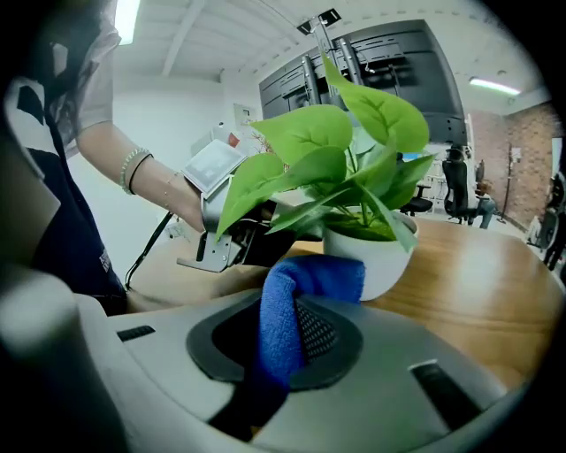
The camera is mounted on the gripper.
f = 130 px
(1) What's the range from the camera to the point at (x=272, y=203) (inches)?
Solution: Maybe 5.8 inches.
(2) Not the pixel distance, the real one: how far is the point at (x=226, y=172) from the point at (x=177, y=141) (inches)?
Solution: It's about 71.5 inches.
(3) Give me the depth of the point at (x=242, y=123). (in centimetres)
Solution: Roughly 169.3 centimetres from the viewpoint.
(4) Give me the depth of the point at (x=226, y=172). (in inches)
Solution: Depth: 5.3 inches.
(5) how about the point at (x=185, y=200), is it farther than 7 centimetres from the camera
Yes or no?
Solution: yes
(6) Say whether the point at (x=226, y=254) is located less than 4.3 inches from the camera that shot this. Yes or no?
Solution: no
